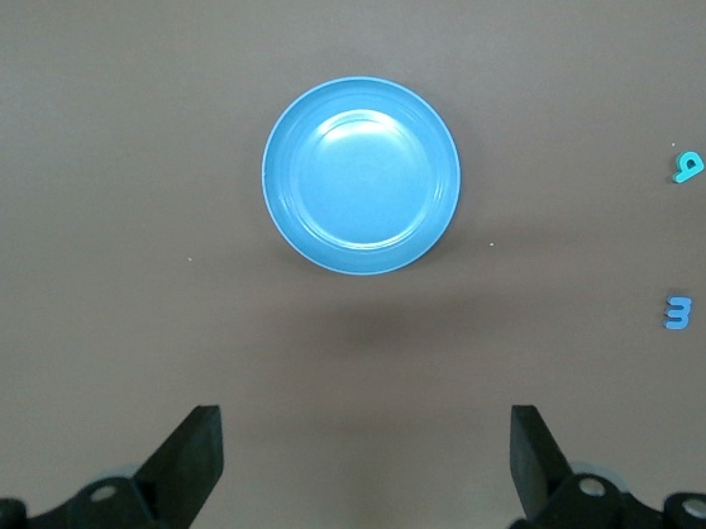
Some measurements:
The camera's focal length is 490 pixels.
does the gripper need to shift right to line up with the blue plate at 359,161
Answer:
no
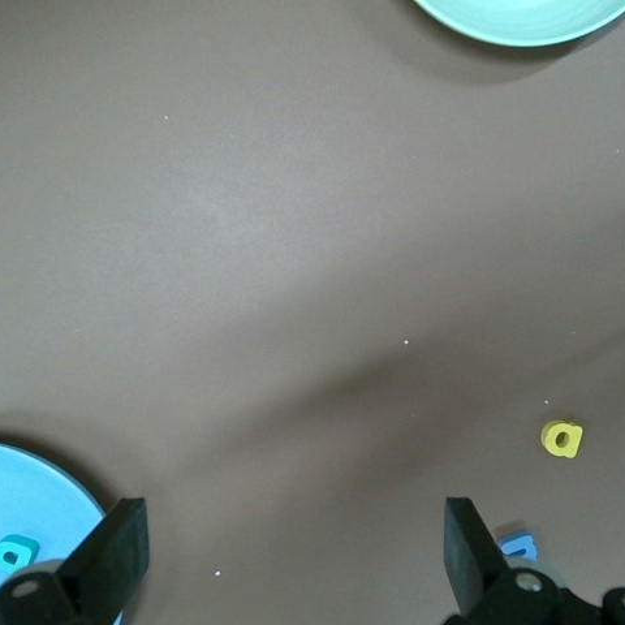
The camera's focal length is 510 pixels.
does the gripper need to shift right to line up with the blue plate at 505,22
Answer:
yes
